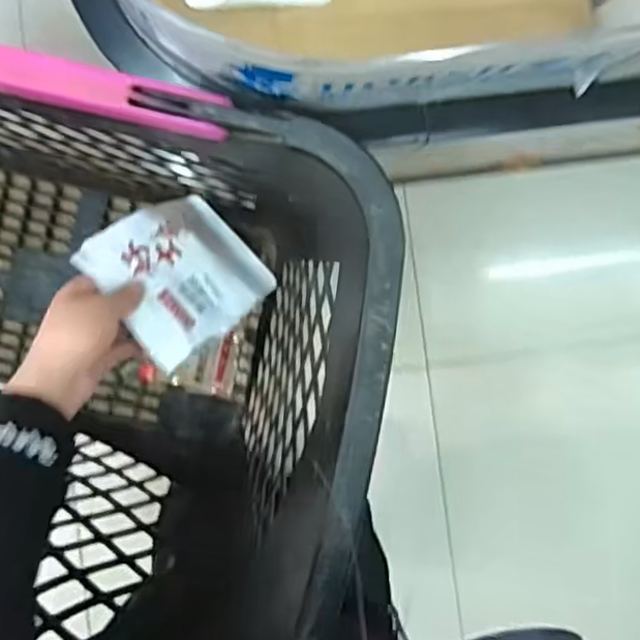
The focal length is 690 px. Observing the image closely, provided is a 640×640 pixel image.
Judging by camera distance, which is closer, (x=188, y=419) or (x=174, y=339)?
(x=174, y=339)

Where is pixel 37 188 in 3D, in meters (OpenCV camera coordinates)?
(-0.336, -0.157, 0.792)

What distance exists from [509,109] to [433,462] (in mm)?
863

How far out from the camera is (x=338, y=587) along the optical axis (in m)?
0.394

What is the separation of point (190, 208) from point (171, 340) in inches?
5.89

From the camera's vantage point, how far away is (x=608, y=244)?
1480mm

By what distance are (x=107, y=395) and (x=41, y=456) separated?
42.0cm

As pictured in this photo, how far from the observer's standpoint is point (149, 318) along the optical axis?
51.3cm

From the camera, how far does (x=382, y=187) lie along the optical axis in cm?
37.2

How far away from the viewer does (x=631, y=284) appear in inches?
58.35

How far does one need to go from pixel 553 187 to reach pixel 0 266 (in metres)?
1.147

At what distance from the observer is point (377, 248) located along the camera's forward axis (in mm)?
375

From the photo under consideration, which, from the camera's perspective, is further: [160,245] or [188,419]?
[188,419]

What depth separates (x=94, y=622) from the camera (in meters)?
0.507

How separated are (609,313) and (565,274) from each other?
0.388 feet

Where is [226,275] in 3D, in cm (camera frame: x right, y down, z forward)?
(-7.8, -4.0, 57.6)

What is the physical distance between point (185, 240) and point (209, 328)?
3.08 inches

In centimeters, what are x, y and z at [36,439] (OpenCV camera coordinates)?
(-16.1, 6.5, 40.1)

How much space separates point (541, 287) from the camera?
1596 millimetres

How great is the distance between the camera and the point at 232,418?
830mm
